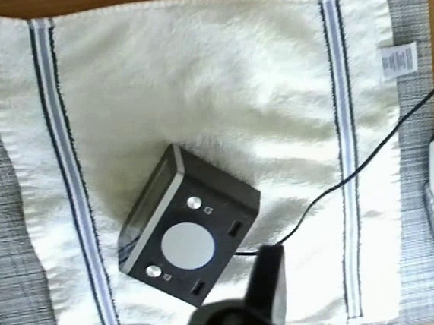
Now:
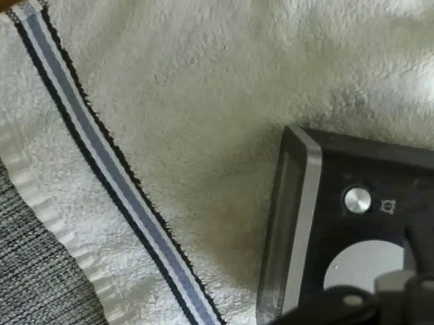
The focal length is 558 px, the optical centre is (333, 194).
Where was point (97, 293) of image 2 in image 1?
[21, 193]
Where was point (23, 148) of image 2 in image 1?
[7, 97]
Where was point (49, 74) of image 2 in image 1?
[40, 62]
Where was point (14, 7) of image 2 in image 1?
[33, 20]
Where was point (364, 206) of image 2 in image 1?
[196, 206]
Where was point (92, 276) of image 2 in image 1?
[21, 182]
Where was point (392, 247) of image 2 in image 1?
[204, 231]
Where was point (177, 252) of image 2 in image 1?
[82, 186]
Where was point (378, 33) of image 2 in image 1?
[239, 113]
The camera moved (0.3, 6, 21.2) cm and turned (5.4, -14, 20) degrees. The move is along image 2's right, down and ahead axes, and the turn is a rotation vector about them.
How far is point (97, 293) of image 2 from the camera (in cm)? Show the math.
In image 1: (21, 193)
Lens distortion: small
Corrected for the turn = (21, 193) rotated by (-5.4, 14, -20) degrees = (201, 318)
Disparity in x = 201 - 97 = 104 px
Pixels from centre = 201 - 333 = -132 px
Depth = (focal length · move right - pixels from centre · move ahead) / disparity = (558 · 0.3 - (-132) · 21.2) / 104 = (167.4 - (-2798.4)) / 104 = 2965.8 / 104 = 28.5 cm
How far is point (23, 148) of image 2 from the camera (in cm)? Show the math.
In image 1: (7, 97)
Lens distortion: small
Corrected for the turn = (7, 97) rotated by (-5.4, 14, -20) degrees = (165, 239)
Disparity in x = 165 - 23 = 142 px
Pixels from centre = 165 - 333 = -168 px
Depth = (focal length · move right - pixels from centre · move ahead) / disparity = (558 · 0.3 - (-168) · 21.2) / 142 = (167.4 - (-3561.6)) / 142 = 3729 / 142 = 26.3 cm
